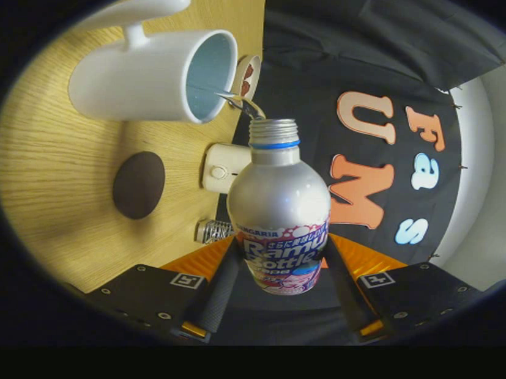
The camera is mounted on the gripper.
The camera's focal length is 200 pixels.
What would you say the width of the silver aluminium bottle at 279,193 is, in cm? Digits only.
6.1
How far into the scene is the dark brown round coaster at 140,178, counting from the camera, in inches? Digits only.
8.1
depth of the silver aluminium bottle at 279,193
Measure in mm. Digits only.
103
